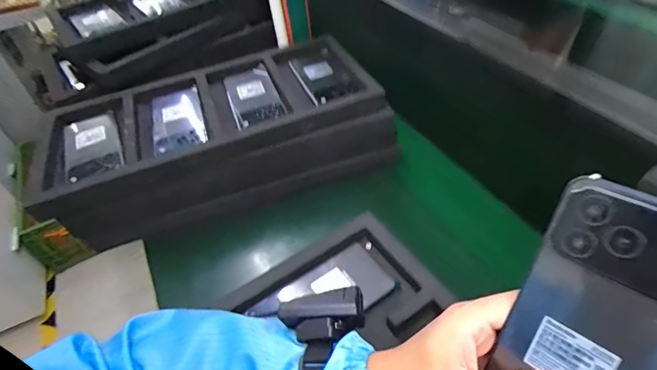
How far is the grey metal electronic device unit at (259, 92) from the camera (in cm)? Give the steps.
Edges: (242, 72), (263, 122)
True size ~ 8.7 cm
Size in the image = sqrt((263 - 242)**2 + (122 - 72)**2) = 54 px
Focal length ~ 380 px
Distance from the camera = focal length * true size / size in the image = 380 * 8.7 / 54 = 61.2 cm
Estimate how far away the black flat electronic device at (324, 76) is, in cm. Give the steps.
Edges: (288, 61), (360, 87)
True size ~ 12.5 cm
Size in the image = sqrt((360 - 288)**2 + (87 - 61)**2) = 77 px
Distance from the camera = focal length * true size / size in the image = 380 * 12.5 / 77 = 61.7 cm
